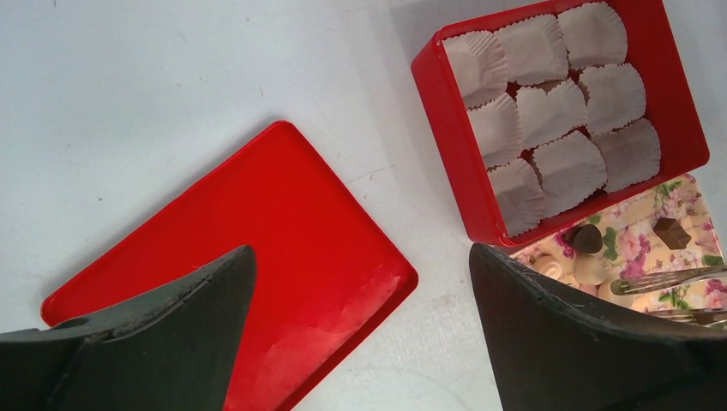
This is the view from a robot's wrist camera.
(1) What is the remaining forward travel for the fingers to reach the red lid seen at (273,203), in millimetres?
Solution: Close to 132 millimetres.
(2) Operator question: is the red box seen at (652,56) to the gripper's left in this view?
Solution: no
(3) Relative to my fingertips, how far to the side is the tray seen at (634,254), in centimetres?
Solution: Probably 30.7 centimetres to the right.
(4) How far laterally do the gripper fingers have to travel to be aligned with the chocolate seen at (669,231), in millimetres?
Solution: Looks like 343 millimetres to the right.
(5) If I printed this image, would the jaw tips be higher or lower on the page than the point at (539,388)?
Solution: In the image, the jaw tips appear higher than the point at (539,388).
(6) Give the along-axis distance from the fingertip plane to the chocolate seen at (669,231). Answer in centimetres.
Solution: Close to 15.5 centimetres.
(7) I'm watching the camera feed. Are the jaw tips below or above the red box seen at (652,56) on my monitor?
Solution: The jaw tips appear below the red box seen at (652,56) in the image.
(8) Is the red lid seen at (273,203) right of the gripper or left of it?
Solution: Looks like left.
